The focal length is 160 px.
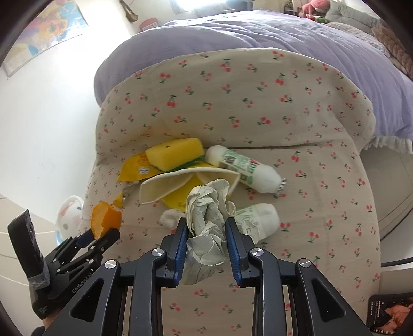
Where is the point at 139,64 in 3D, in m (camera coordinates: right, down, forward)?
(-0.098, -0.169, 0.168)

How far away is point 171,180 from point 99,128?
0.200 metres

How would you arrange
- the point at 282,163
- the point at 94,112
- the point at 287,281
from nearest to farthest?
the point at 287,281, the point at 282,163, the point at 94,112

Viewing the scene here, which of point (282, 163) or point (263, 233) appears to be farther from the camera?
point (282, 163)

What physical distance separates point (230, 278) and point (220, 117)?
209 mm

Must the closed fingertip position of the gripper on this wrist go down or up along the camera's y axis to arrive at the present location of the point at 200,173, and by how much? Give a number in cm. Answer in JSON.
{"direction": "up", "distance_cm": 4.7}

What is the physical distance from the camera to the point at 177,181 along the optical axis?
20.6 centimetres

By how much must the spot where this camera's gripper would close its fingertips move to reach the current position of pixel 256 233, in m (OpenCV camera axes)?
(0.047, 0.015, 0.017)

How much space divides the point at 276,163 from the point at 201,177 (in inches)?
4.52

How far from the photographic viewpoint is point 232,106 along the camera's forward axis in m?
0.189

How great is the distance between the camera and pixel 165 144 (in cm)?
21.1

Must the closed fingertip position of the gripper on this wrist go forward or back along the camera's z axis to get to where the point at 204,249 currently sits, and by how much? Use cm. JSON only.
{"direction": "back", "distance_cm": 3.2}

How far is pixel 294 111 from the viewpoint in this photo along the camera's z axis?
0.185 meters

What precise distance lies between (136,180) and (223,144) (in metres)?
0.161

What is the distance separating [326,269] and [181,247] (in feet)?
0.630

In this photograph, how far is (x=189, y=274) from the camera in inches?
3.82

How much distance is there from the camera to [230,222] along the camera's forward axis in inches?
4.25

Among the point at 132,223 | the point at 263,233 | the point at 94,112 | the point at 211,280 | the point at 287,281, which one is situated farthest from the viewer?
the point at 94,112

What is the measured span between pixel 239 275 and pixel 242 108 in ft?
0.624

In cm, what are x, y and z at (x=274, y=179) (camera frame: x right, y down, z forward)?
(8.3, -0.3, 18.4)

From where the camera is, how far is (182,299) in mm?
171

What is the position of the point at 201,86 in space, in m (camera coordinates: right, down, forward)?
(-0.009, -0.120, 0.176)

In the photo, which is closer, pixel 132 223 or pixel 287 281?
pixel 287 281

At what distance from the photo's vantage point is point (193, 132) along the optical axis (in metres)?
0.225

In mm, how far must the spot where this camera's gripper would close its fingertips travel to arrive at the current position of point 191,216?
27

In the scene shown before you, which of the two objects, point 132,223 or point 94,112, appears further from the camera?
point 94,112

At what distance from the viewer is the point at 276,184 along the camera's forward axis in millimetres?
183
